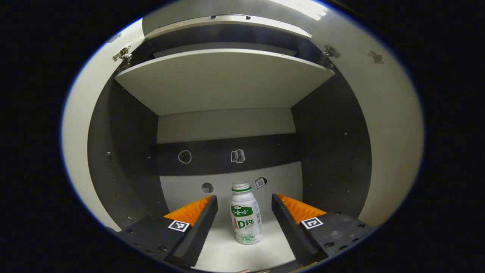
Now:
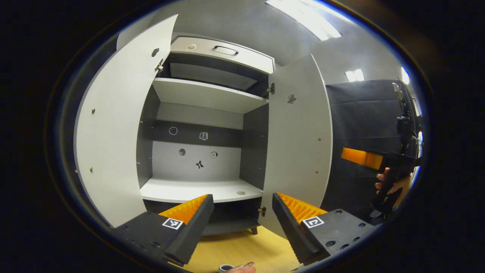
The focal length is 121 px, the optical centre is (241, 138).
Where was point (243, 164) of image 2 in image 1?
[310, 187]
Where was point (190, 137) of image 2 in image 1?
[216, 161]
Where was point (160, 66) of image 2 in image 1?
[125, 54]
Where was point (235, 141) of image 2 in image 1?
[290, 153]
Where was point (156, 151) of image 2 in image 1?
[168, 191]
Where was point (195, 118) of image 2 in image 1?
[216, 129]
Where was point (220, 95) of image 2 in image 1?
[248, 71]
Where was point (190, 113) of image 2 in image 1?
[206, 122]
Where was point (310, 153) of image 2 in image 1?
out of view
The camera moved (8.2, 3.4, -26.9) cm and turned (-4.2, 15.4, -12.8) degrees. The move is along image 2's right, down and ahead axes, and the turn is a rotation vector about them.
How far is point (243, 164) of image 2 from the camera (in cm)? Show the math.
Match in image 1: (310, 187)
Lens distortion: too large to triangulate
Depth by eye ≈ 66.5 cm
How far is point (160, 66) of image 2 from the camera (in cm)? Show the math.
Match in image 1: (125, 54)
Lens distortion: too large to triangulate
Depth by eye ≈ 28.0 cm
